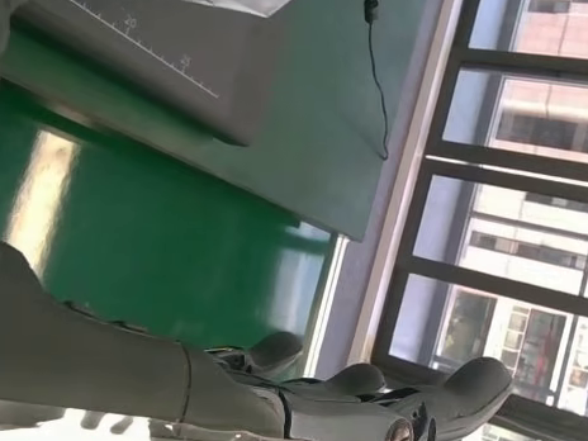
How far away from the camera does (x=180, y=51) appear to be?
34.0cm

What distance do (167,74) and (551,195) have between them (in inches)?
91.87

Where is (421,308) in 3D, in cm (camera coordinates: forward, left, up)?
(250.2, -60.1, -41.5)

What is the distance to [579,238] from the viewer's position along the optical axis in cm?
222.5

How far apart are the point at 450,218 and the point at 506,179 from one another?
315mm

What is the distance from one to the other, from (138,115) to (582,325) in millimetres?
2258

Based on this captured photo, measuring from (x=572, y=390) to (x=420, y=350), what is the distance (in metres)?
0.67

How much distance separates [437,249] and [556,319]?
62.2 centimetres

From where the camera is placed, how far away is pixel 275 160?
19.70 inches

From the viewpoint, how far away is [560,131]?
93.33 inches

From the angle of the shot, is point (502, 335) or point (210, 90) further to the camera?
point (502, 335)

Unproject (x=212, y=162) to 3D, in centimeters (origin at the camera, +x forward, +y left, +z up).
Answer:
(43.2, 6.1, 4.4)

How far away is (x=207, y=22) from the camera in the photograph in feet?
1.15

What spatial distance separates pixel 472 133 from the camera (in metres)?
2.58

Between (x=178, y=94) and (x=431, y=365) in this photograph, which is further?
(x=431, y=365)

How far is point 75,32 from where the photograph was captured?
28.5cm

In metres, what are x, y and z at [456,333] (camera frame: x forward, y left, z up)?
(2.389, -0.740, -0.515)

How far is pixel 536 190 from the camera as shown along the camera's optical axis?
7.745ft

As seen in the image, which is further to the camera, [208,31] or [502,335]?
[502,335]

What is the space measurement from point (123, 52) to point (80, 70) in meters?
0.03

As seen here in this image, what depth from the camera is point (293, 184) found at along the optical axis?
1.768 ft
